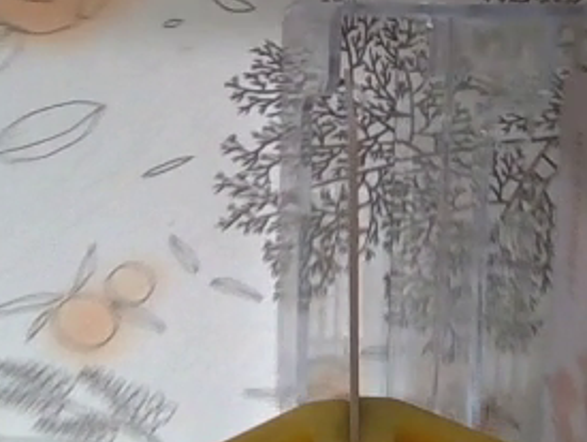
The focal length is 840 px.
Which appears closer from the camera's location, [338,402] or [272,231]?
[338,402]

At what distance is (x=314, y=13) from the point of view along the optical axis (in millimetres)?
150

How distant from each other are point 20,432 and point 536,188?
10.9 cm

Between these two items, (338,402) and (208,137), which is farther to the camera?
(208,137)

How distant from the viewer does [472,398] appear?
0.556 feet

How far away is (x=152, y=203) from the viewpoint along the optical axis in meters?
0.16

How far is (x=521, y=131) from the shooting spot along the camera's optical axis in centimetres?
15.7

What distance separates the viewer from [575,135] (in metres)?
0.15

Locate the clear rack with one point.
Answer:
(464,50)

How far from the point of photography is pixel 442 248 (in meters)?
0.16

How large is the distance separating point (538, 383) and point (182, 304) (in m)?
0.07

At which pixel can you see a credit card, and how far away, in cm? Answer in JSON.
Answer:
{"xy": [351, 231], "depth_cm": 15.9}

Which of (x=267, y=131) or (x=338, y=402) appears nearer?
(x=338, y=402)

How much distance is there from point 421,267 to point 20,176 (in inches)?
3.02

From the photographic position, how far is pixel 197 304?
0.16m

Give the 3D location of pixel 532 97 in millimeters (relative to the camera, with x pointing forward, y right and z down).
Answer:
(156, 46, -24)

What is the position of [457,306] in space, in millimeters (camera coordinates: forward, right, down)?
(165, 32, 16)

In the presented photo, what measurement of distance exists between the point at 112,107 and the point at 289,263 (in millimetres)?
44

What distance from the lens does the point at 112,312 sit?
0.16 metres
